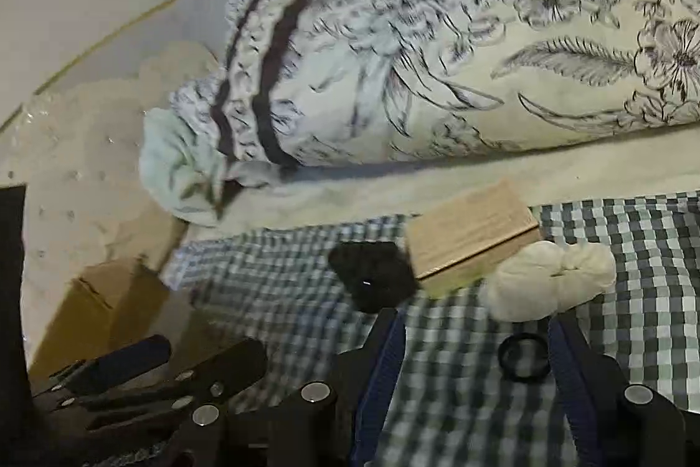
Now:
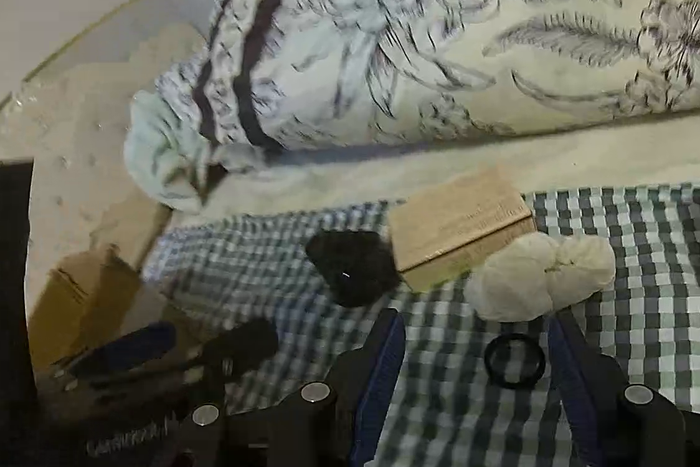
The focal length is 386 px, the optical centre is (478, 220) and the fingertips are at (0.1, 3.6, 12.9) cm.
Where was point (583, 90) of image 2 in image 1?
[585, 109]
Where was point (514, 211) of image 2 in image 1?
[523, 222]
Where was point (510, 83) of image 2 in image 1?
[517, 104]
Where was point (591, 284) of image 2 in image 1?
[594, 287]
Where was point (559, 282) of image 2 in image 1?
[564, 286]
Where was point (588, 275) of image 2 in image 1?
[591, 279]
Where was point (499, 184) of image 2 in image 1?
[508, 198]
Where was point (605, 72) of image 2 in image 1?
[604, 90]
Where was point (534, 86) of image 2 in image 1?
[539, 107]
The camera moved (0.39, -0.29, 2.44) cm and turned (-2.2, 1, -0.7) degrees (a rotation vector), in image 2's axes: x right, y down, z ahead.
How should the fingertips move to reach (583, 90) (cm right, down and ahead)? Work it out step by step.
In image 1: (585, 109)
Lens distortion: small
Without the rotation = (585, 109) rotated by (2.2, -1, 0.7) degrees = (580, 95)
Disparity in y = 95 - 90 = 5 px, too small to triangulate
Depth ~ 30.7 cm
Right of the camera ~ 9.0 cm
Down from the camera ~ -11.0 cm
Offset = (right, down, depth) - fingertips = (9.0, -11.0, 30.7) - (0.1, 3.6, 12.9) = (8.9, -14.6, 17.8) cm
Is that point where the fingertips would close? no
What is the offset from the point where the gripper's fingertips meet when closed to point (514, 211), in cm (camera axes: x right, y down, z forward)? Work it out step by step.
In image 1: (523, 222)
Lens distortion: small
Without the rotation = (523, 222) rotated by (2.2, -1, 0.7) degrees = (516, 208)
Disparity in y = 208 - 211 = -3 px, too small to triangulate
Depth ~ 27.1 cm
Right of the camera = (x - centre x) * depth / focal length = (514 - 478) * 27.1 / 386 = 2.5 cm
Down from the camera = (y - centre y) * depth / focal length = (211 - 220) * 27.1 / 386 = -0.6 cm
Offset = (right, down, depth) - fingertips = (2.5, -0.6, 27.1) - (0.1, 3.6, 12.9) = (2.4, -4.2, 14.2) cm
Is that point where the fingertips would close? no
